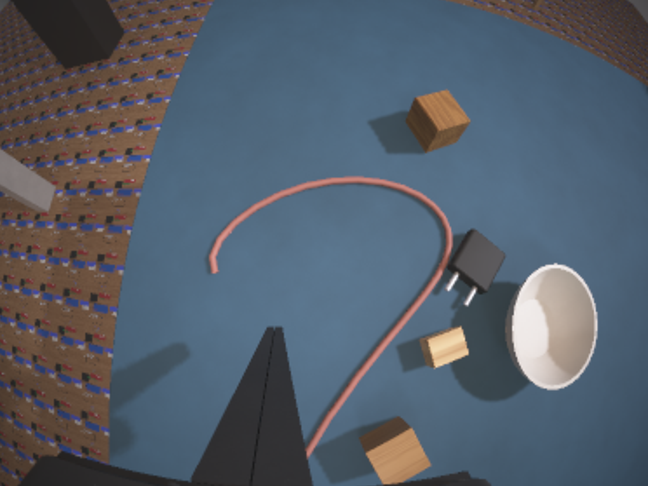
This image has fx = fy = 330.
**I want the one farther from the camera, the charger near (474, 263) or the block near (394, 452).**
The charger

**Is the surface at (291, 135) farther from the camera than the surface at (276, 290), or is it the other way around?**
The surface at (291, 135)

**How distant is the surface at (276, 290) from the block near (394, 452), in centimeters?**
About 14.2 cm

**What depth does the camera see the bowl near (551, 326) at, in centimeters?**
About 23.0 cm

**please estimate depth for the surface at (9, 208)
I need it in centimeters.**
About 120.0 cm

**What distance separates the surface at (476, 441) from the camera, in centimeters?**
About 20.8 cm

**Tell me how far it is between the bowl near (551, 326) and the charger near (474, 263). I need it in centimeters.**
About 9.9 cm

